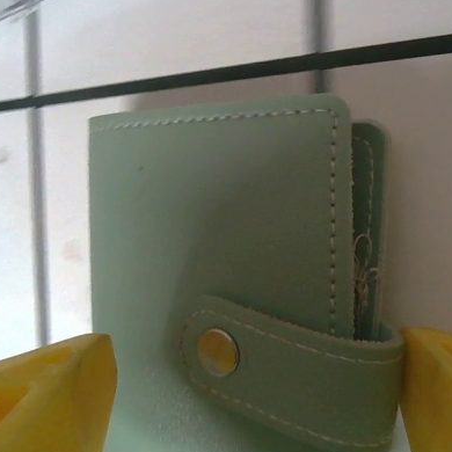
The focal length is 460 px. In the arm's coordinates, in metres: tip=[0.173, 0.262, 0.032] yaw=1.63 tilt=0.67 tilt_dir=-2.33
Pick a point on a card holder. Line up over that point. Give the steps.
Card holder: at (221, 241)
Spot straight below the gripper: (253, 355)
Offset right in the image ≈ -0.005 m
Offset up in the image ≈ 0.023 m
Image right, in the arm's axes = (cos(yaw), sin(yaw)) = (cos(1.63), sin(1.63)) = (-0.059, 0.998)
Image up, in the arm's axes = (-sin(yaw), cos(yaw)) = (-0.998, -0.059)
Move = offset right × image right + offset up × image up = -0.005 × (-0.059, 0.998) + 0.023 × (-0.998, -0.059) = (-0.023, -0.006) m
New position = tip + move = (0.173, 0.262) + (-0.023, -0.006) = (0.150, 0.256) m
Distance to move = √((-0.023)² + (-0.006)²) = 0.024 m
Lined up to begin with (within 0.02 m)? 0.024 ≥ 0.02, so no
